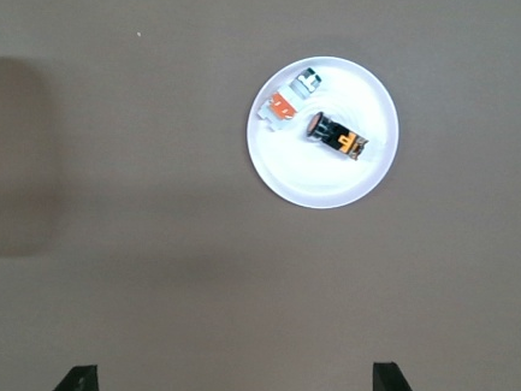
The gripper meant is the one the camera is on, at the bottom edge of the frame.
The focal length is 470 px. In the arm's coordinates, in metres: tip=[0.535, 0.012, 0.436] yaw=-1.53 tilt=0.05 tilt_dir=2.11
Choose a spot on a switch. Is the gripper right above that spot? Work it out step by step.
Switch: pixel (338, 136)
Where the gripper would land: (268, 202)
Offset right in the picture ≈ 0.086 m
Offset up in the picture ≈ 0.082 m
Picture right, in the arm's axes = (cos(yaw), sin(yaw)) = (cos(-1.53), sin(-1.53)) = (0.041, -0.999)
Picture up, in the arm's axes = (-sin(yaw), cos(yaw)) = (0.999, 0.041)
Move = offset right × picture right + offset up × picture up = 0.086 × (0.041, -0.999) + 0.082 × (0.999, 0.041) = (0.085, -0.083) m
Goal = tip + move = (0.535, 0.012) + (0.085, -0.083) = (0.620, -0.071) m
Length of the move = √(0.085² + (-0.083)²) = 0.119 m
Lined up (within 0.02 m)? 0.119 ≥ 0.02, so no
